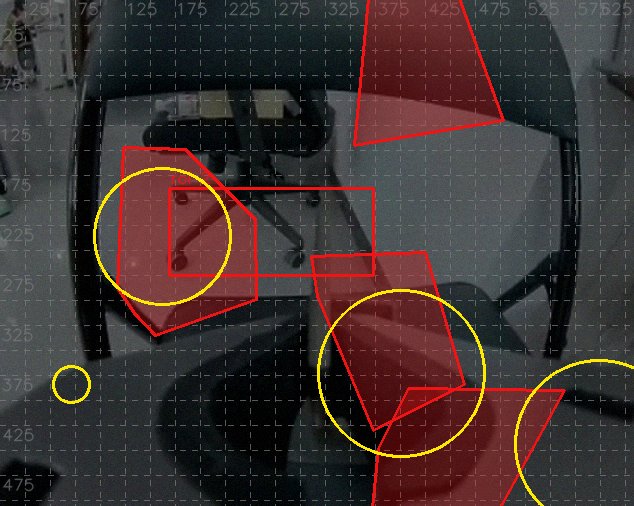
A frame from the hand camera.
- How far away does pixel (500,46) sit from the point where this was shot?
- It's about 147 mm away.
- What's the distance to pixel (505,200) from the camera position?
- Pixel (505,200) sits about 363 mm away.
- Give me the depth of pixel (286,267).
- Looks like 853 mm.
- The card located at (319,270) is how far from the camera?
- Approximately 123 mm.
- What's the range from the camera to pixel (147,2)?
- I'd say 101 mm.
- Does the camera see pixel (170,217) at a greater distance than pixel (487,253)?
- yes
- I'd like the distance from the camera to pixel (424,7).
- Somewhere near 132 mm.
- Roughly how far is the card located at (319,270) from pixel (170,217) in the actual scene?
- About 1011 mm, straight-line.
